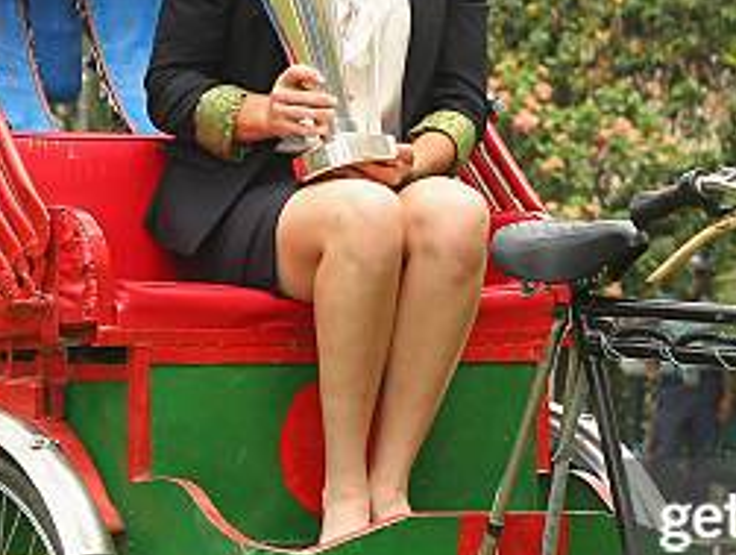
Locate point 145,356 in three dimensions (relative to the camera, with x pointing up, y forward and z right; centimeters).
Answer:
(-13, 592, -38)

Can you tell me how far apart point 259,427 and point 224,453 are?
77 millimetres

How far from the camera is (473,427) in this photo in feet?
20.2

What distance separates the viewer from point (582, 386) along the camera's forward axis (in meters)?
6.01

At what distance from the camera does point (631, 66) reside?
685 inches

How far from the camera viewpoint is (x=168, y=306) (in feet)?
19.6

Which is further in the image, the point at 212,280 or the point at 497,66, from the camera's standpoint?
the point at 497,66

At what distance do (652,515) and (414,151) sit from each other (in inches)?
31.1

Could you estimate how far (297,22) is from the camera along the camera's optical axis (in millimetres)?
6113

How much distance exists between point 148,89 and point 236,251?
0.39 m

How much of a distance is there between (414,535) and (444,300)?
40cm

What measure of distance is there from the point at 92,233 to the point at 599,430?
3.05 ft

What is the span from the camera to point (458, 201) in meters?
5.91

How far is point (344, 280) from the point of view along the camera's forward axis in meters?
5.85

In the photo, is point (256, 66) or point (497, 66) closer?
point (256, 66)

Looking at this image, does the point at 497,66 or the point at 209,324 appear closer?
the point at 209,324

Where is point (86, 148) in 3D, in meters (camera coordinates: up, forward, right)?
(0.24, 6.59, -0.53)

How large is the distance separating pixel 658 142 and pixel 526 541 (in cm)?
1104

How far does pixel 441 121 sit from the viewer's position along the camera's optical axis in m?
6.29

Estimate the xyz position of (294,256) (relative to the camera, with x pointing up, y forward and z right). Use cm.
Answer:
(3, 596, -12)

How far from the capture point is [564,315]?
6036mm
